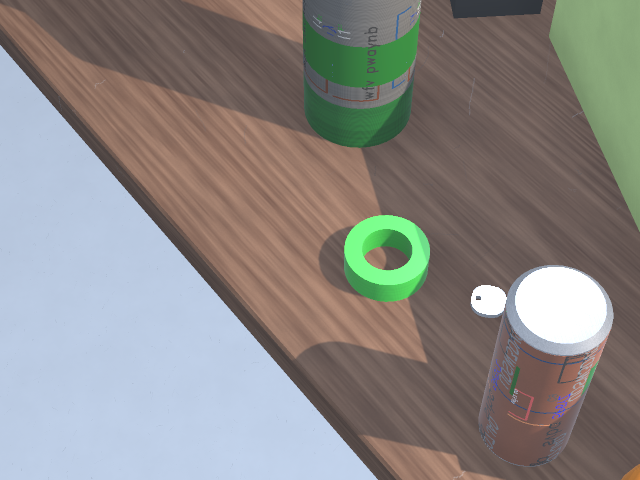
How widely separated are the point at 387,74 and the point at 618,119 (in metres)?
0.156

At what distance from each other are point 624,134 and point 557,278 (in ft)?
0.707

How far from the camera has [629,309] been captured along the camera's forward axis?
0.741 m

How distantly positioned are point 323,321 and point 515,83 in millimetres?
245

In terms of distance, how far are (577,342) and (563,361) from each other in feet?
0.041

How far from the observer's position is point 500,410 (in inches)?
25.23

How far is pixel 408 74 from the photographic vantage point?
78.4 centimetres

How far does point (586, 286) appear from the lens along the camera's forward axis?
59.1 centimetres

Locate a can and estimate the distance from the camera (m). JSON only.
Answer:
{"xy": [543, 363], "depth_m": 0.582}

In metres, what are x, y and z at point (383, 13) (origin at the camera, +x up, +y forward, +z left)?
(0.138, 0.719, -0.039)

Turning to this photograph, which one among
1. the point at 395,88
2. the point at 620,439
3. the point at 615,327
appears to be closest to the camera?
the point at 620,439

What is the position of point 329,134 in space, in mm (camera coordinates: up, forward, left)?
(73, 816, -7)

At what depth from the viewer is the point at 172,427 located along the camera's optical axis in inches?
61.91

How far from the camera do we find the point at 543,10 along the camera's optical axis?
0.898 meters

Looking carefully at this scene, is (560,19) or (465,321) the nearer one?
(465,321)

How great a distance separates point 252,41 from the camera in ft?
2.882

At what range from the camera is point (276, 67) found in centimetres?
86.3

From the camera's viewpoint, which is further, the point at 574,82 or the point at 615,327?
the point at 574,82
